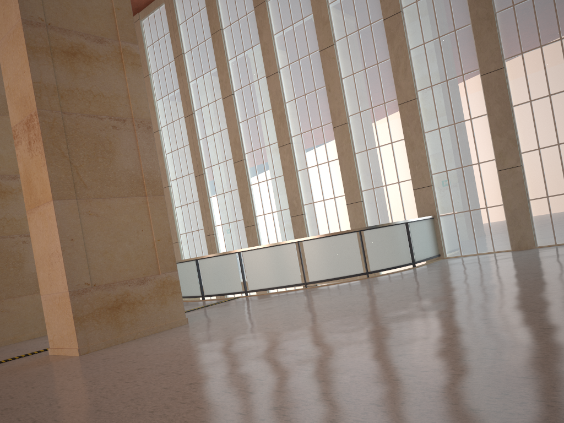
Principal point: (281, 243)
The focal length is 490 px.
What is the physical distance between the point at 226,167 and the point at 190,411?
2234 centimetres

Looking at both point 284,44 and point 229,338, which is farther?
point 284,44

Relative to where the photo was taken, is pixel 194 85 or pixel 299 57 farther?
pixel 194 85

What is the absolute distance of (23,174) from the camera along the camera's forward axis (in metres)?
11.7

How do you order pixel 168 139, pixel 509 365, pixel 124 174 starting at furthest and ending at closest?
pixel 168 139, pixel 124 174, pixel 509 365

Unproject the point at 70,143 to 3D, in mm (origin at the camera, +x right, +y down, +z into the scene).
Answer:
(-4951, -2337, 11394)

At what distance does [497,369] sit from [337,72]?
61.2 ft

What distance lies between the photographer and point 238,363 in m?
7.39

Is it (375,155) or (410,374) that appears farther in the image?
(375,155)

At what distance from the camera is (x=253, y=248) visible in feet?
58.0

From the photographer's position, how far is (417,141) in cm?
1945

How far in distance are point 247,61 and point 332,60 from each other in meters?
5.38

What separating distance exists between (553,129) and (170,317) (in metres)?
13.9

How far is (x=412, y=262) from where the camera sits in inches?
696

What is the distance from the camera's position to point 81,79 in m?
11.8

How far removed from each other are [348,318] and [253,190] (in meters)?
16.9

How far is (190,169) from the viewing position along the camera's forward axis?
28.8m

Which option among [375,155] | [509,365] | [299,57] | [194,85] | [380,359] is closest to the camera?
[509,365]

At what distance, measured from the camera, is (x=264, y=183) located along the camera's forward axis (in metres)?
25.2

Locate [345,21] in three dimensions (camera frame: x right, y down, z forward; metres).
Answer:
(2.73, -9.63, 21.11)

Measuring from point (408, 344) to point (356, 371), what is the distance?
1216mm

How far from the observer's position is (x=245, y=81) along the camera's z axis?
82.7 ft

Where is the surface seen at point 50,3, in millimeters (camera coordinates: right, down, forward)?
(-5453, -5675, 11503)
